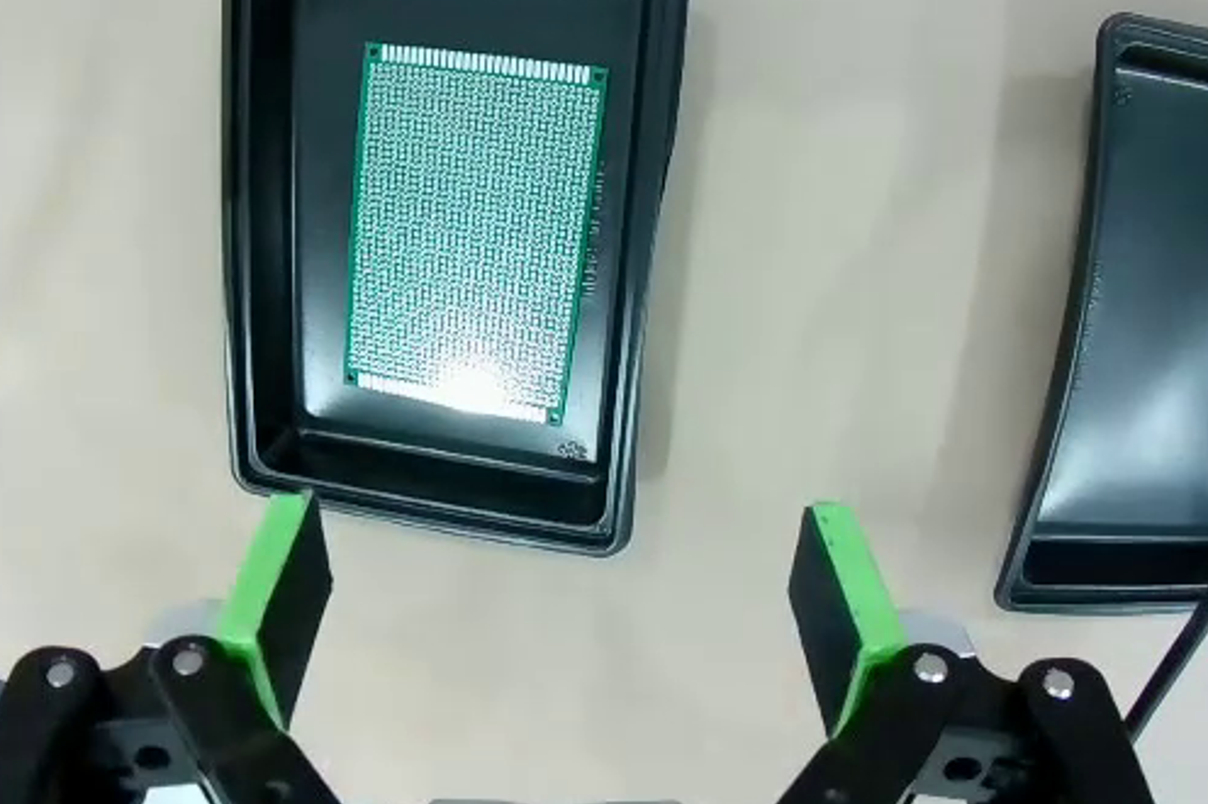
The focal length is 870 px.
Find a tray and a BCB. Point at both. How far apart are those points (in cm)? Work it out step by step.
Tray: at (252, 208), depth ~ 27.0 cm
BCB: at (478, 252), depth ~ 28.4 cm
Offset across the image ~ 7.4 cm
Depth offset = 28.4 - 27.0 = 1.4 cm
Straight-line distance = sqrt(offset across the image**2 + depth offset**2) = sqrt(7.4**2 + 1.4**2) = 7.5 cm
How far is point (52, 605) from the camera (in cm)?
37.5
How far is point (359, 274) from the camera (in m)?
0.294
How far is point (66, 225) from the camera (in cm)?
31.5
